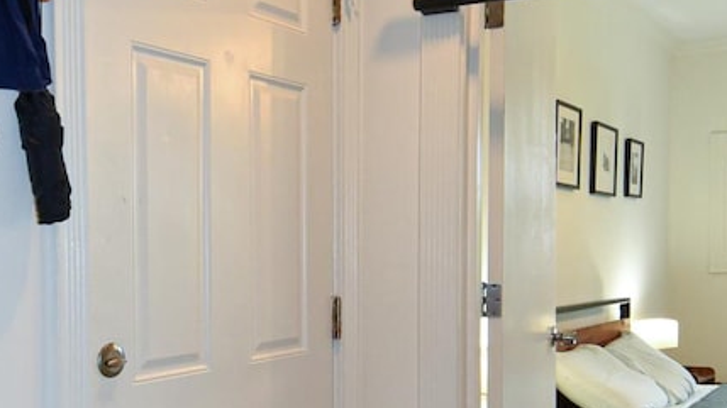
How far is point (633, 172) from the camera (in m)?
6.180
